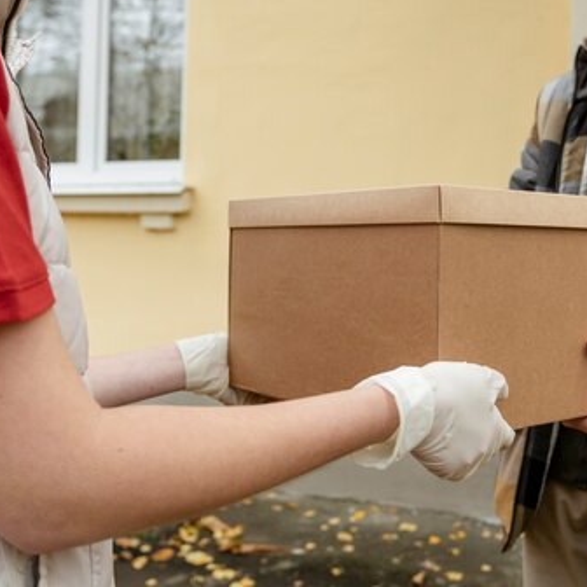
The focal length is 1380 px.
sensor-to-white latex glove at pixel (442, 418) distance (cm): 99.2
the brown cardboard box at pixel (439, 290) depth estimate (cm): 100.2
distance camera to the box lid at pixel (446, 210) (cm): 100.0
